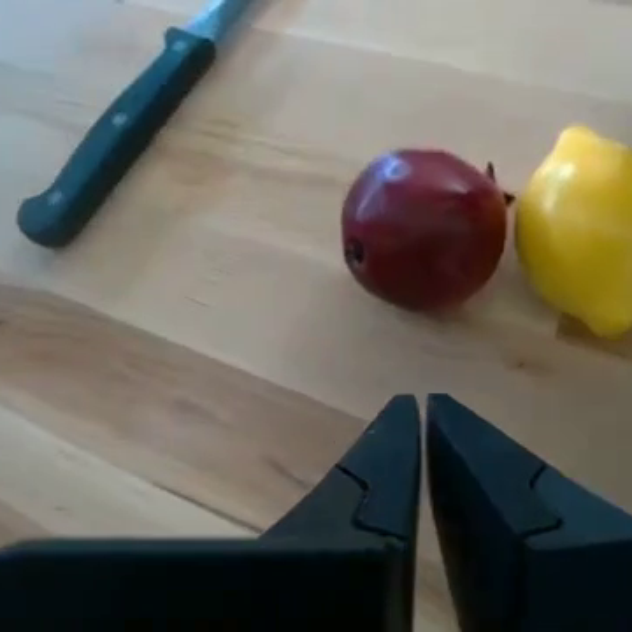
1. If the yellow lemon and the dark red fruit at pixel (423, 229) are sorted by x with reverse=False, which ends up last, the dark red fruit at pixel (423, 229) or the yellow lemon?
the yellow lemon
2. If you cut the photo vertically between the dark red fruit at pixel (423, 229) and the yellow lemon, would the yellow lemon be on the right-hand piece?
yes
